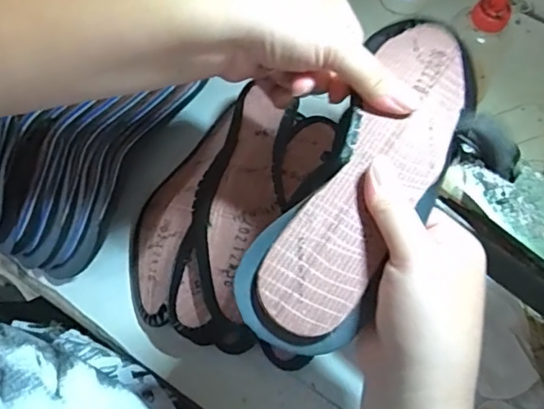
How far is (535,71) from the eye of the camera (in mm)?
539

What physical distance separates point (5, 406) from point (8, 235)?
23.0cm

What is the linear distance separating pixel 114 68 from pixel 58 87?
32 millimetres

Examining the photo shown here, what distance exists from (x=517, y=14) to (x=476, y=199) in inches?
14.49

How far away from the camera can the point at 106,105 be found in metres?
0.485

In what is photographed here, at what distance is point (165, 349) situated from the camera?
439 mm

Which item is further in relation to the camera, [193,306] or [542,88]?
[542,88]

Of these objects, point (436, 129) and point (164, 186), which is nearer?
point (436, 129)

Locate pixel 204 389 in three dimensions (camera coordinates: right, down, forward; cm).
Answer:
(-5.5, 15.1, 42.8)

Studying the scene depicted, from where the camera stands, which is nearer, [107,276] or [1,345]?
[1,345]

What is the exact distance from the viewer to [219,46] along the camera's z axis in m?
0.277

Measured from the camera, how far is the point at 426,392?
0.774 ft

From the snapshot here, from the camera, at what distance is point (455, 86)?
1.050 ft

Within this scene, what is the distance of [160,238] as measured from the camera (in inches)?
17.60

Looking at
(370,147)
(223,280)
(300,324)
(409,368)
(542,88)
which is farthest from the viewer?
(542,88)

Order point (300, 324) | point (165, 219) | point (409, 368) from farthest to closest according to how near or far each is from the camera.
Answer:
point (165, 219) > point (300, 324) > point (409, 368)

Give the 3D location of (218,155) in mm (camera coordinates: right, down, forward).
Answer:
(-47, -43, 463)

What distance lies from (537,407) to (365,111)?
0.943 ft

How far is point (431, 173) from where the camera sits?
295 millimetres

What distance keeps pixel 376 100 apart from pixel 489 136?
66mm

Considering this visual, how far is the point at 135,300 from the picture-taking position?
45.4 centimetres

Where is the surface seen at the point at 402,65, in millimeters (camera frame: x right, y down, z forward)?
(79, -85, 319)

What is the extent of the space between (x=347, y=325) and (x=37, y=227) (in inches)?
11.78
